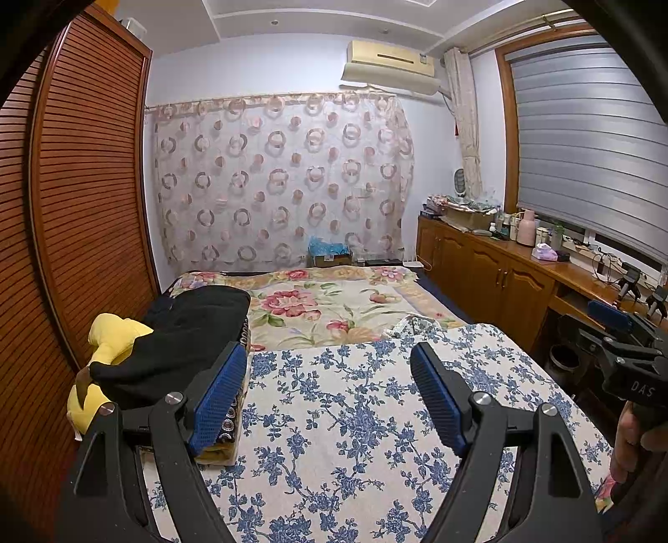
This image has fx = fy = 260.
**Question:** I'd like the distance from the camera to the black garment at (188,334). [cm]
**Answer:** 31.3 cm

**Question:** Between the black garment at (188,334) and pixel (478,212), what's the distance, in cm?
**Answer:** 180.2 cm

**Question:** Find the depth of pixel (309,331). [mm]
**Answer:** 959 mm

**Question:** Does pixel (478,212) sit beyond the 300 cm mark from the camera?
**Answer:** No

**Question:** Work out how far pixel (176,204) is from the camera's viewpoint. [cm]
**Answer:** 176.4 cm

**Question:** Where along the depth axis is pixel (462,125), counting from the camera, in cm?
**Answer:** 165.5 cm

